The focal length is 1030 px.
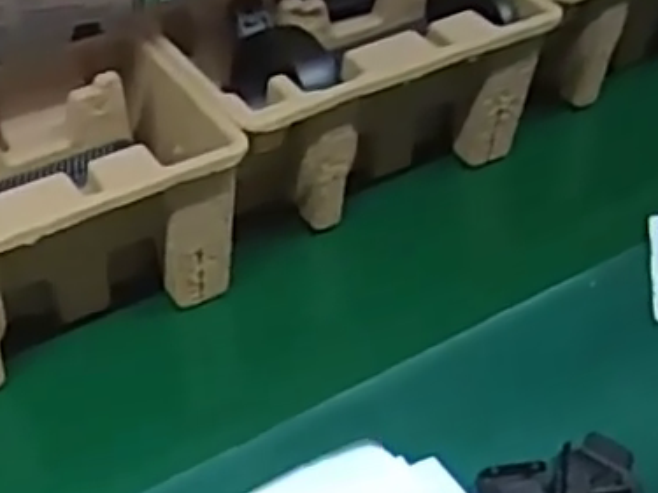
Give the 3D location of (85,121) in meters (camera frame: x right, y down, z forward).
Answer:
(-0.138, -0.070, 0.574)

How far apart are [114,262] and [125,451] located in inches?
4.36

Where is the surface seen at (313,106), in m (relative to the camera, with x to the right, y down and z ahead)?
(-0.009, -0.076, 0.559)

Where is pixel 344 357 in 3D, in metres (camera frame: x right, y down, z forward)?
(0.009, 0.069, 0.639)

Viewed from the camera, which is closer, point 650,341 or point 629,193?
point 650,341

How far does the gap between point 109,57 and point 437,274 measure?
0.246 m

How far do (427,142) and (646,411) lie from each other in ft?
0.776

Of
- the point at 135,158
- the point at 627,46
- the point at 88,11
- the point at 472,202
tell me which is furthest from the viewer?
the point at 627,46

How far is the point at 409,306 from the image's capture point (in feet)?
2.141

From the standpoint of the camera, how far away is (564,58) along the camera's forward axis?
0.731m

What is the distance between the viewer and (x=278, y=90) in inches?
22.56

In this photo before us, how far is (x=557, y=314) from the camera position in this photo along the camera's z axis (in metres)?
0.570

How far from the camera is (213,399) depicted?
0.612 metres

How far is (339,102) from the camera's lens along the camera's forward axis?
0.566 m

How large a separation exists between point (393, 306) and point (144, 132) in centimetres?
18.9

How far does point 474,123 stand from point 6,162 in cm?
29.8

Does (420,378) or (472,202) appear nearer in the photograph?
(420,378)

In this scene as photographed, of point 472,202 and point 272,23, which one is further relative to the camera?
point 472,202

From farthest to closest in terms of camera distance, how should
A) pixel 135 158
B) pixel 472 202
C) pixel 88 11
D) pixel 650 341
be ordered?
pixel 472 202 → pixel 88 11 → pixel 650 341 → pixel 135 158

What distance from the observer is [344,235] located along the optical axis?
2.132 ft

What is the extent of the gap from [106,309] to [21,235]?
0.120m

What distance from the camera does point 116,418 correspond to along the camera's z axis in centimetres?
58.6

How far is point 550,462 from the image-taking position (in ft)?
1.629
